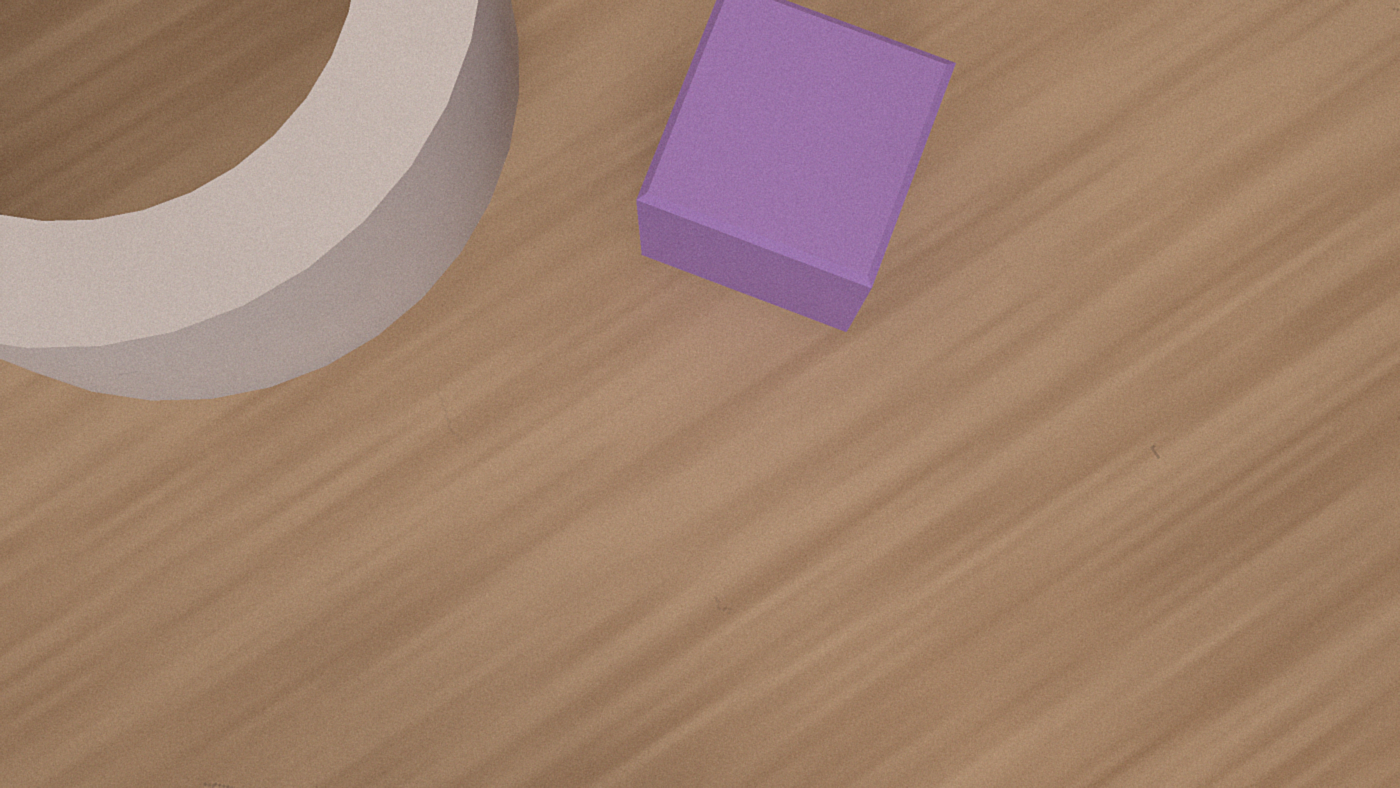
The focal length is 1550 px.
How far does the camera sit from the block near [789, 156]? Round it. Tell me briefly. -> Looks like 22 centimetres.
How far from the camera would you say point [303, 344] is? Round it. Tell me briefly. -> Depth: 23 centimetres.
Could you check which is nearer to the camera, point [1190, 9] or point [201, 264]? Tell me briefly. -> Point [201, 264].
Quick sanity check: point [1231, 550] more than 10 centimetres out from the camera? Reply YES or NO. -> YES
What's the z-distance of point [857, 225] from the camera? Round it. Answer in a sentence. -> The depth is 22 centimetres.
